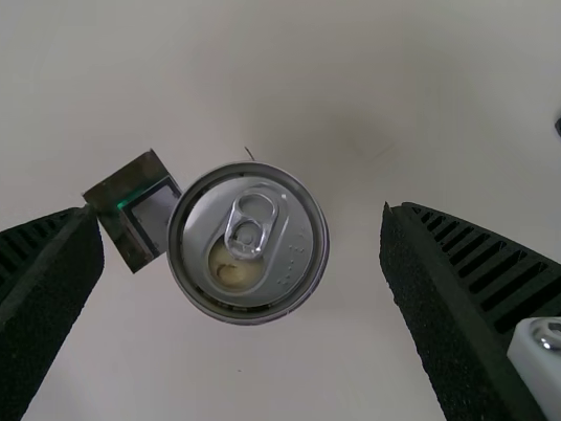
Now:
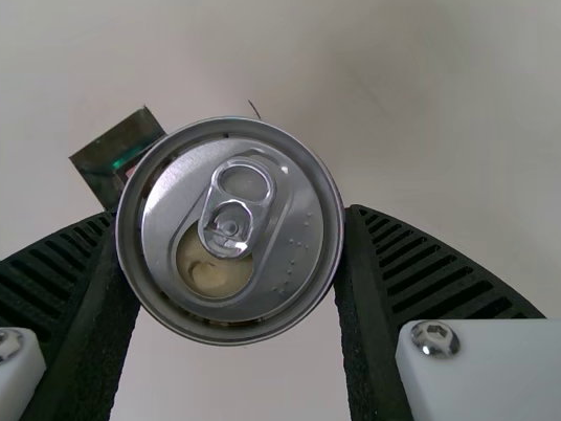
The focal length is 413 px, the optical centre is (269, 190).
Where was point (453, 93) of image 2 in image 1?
[430, 139]
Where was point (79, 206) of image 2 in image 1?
hidden
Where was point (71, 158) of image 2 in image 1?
[84, 196]
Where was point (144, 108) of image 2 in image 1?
[151, 151]
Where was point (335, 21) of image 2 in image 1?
[321, 76]
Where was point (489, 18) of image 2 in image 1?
[460, 72]
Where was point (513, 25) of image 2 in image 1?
[482, 79]
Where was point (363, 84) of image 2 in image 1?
[348, 131]
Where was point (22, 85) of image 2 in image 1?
[39, 132]
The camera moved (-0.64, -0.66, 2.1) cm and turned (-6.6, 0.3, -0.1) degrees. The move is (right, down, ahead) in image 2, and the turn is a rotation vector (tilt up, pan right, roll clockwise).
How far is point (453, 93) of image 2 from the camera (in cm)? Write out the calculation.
Same point in image 1: (430, 139)
Lens distortion: small
With the camera's turn undone = (430, 139) rotated by (6.6, -0.3, 0.1) degrees = (431, 90)
Shift in x = 431 - 453 = -22 px
Pixels from centre = 431 - 269 = 162 px
Depth = (focal length * move right - pixels from centre * move ahead) / shift = (413 * (-0.64) - 162 * 2.1) / (-22) = (-264.32 - 340.2) / (-22) = -604.52 / (-22) = 27.5 cm
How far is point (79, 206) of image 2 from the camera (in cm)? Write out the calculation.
Same point in image 1: hidden, so can't triangulate
Depth ~ 25.7 cm
